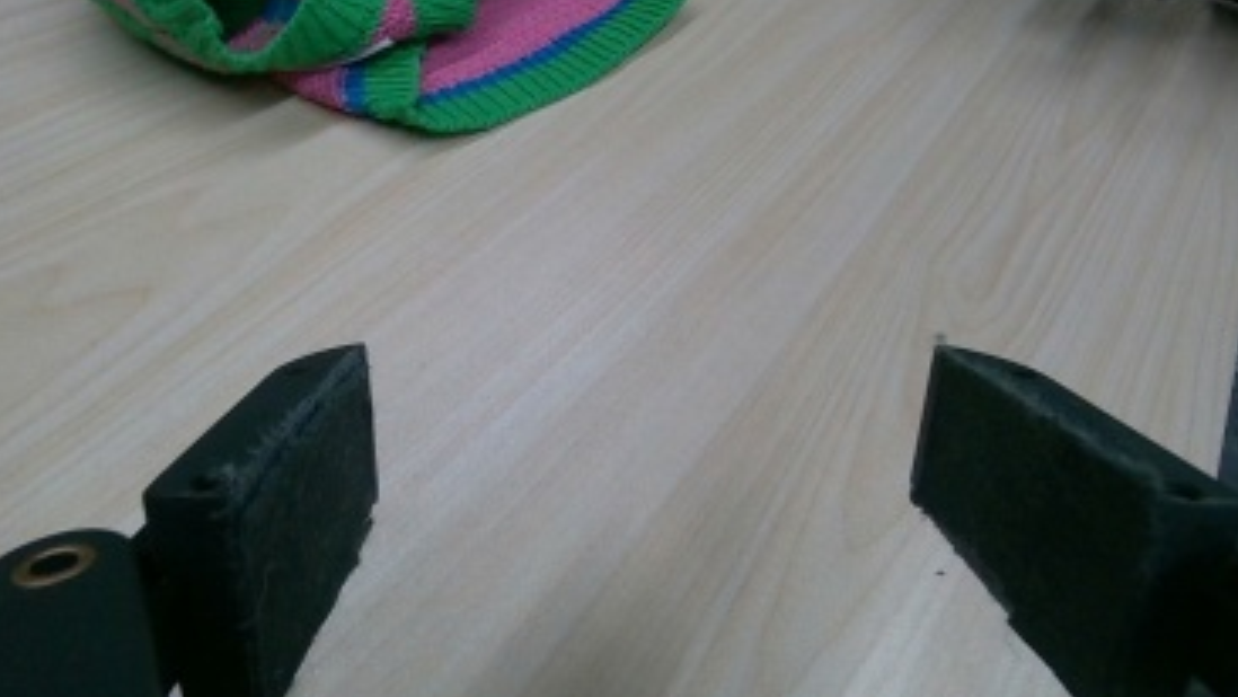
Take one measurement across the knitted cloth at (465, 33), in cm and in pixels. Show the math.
Actual span ≈ 17.4 cm
Edge pixels: (130, 33), (654, 33)
Span in the image = 654 - 130 = 524 px
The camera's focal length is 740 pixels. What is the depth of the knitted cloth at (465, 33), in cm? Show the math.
Depth = focal length × actual span / span in the image = 740 × 17.4 / 524 = 24.6 cm
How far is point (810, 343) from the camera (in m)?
0.196
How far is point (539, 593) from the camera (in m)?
0.148
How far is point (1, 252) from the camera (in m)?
0.183
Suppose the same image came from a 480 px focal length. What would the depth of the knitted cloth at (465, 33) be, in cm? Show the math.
Depth = focal length × actual span / span in the image = 480 × 17.4 / 524 = 15.9 cm
